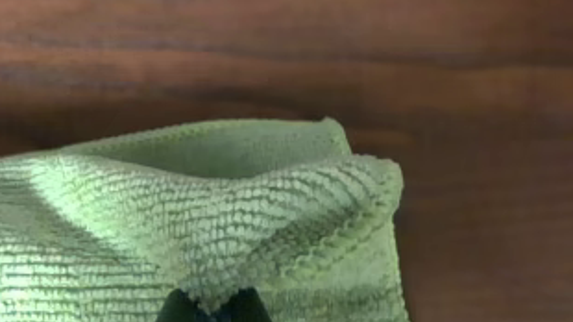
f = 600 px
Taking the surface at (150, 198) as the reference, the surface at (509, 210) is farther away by 0.055 m.
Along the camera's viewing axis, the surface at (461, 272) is 0.175 m out.
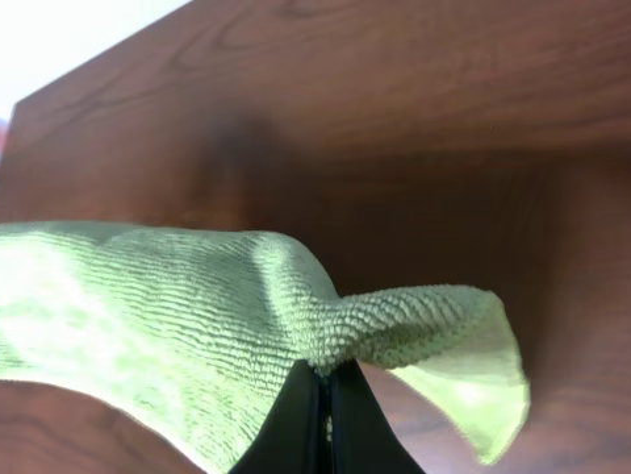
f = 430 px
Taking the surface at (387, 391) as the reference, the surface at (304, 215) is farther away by 0.084 m.
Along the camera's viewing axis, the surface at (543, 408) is 0.264 m out.
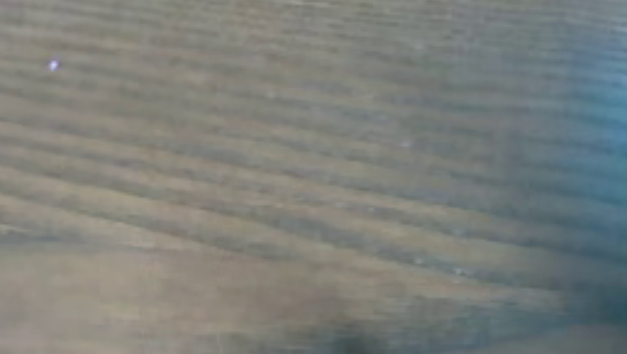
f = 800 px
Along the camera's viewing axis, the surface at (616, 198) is 0.187 m out.
